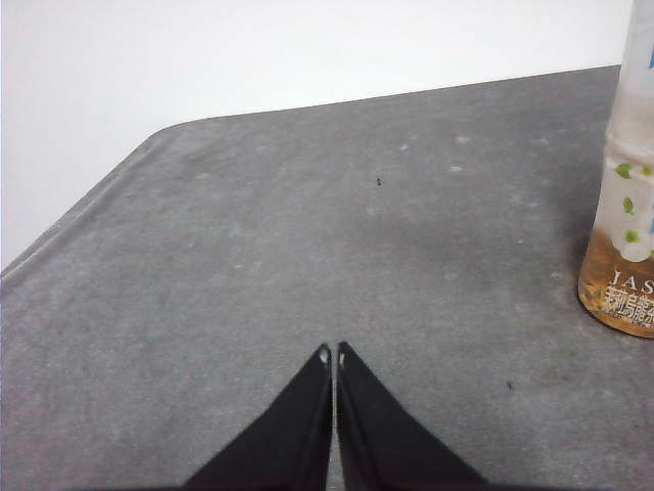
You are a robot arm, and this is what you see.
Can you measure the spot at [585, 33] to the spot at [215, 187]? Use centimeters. The distance is about 52.1 cm.
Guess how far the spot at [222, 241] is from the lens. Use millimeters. The spot at [222, 241] sits about 421 mm away.
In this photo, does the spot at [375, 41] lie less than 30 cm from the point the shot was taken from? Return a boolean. false
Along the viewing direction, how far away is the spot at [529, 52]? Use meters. It's roughly 0.636 m from the lens.
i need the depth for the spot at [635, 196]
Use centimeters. 22.7 cm or so.
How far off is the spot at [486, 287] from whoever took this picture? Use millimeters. Depth: 316 mm.
